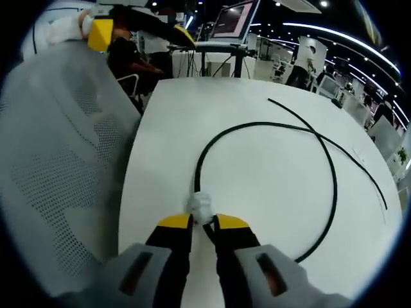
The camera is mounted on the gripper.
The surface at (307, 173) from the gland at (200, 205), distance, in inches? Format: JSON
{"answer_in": 7.0}

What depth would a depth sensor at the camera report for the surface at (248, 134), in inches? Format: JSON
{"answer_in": 9.1}

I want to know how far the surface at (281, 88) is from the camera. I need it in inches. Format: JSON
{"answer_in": 18.8}

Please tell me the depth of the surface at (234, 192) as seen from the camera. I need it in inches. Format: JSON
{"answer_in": 6.0}

